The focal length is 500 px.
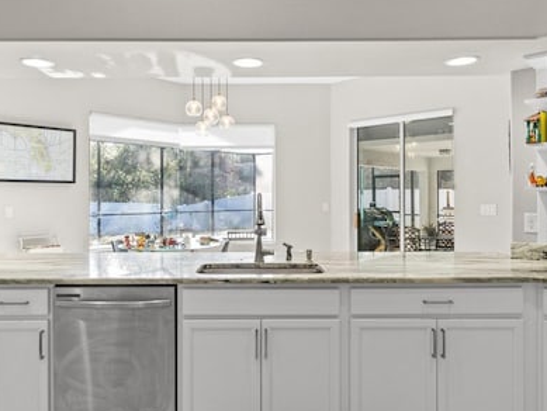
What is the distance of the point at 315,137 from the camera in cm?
714

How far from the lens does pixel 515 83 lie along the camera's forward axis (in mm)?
3389

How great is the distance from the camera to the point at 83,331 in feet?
8.20

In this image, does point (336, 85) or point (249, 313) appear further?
point (336, 85)

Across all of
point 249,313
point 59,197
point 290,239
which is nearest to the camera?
point 249,313

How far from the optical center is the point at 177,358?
252 cm

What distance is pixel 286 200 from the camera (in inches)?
284

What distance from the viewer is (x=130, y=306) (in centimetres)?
250

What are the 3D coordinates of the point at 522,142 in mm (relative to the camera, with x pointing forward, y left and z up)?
(3378, -1668, 423)

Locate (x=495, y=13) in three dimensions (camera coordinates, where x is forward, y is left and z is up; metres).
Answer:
(2.57, -1.15, 0.99)

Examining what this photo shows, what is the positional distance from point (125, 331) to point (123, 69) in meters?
1.62

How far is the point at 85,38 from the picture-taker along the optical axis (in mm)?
2558

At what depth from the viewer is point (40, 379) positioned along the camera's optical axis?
8.19ft

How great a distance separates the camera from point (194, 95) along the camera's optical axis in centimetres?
713

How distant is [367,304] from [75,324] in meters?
1.46

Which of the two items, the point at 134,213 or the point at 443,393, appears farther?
the point at 134,213

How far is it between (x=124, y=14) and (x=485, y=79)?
3964 millimetres

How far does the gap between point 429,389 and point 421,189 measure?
12.5ft

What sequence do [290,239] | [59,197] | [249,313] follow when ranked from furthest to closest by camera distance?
[290,239] → [59,197] → [249,313]

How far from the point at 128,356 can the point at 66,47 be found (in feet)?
5.46

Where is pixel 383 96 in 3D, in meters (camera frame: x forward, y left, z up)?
(6.30, -1.38, 1.38)

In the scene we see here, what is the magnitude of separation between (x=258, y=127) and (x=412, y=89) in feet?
7.56

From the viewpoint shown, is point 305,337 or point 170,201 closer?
point 305,337
